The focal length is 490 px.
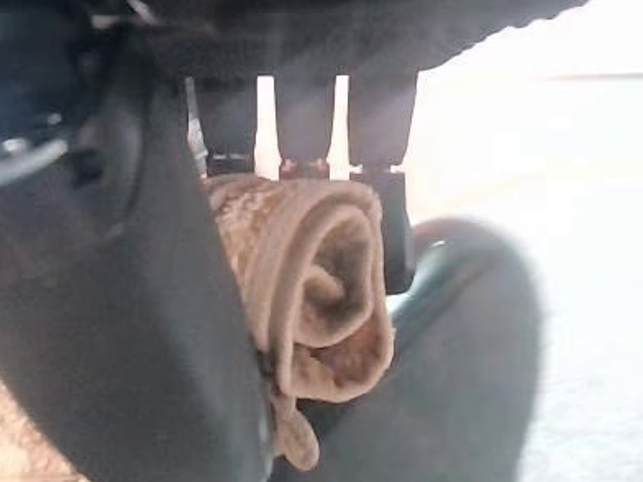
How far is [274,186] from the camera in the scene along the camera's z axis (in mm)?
85

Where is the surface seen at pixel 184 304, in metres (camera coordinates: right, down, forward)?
(-0.017, 0.008, 0.058)

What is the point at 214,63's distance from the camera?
0.063 meters

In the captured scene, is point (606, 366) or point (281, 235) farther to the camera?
point (606, 366)

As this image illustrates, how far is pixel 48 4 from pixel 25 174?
1.8 cm

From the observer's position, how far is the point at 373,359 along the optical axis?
3.94 inches

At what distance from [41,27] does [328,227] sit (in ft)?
0.169

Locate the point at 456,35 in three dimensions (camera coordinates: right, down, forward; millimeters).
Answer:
(16, -26, 62)

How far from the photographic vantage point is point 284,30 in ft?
0.185

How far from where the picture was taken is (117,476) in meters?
0.070

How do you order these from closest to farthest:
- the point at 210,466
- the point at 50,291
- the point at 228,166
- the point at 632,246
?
the point at 50,291, the point at 210,466, the point at 228,166, the point at 632,246

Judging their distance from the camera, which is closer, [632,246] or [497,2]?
[497,2]

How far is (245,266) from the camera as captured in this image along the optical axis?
0.080m

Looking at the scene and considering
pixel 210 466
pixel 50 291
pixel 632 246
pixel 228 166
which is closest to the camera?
pixel 50 291

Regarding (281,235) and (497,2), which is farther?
(281,235)

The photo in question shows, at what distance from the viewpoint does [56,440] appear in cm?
6.4

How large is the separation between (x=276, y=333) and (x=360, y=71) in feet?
0.143

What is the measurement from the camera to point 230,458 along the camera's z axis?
7.4cm

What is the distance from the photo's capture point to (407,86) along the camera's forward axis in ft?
0.357

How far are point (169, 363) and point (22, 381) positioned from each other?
18 millimetres

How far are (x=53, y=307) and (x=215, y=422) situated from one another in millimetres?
29

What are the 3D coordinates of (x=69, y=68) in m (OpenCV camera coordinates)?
(-0.026, -0.018, 0.046)
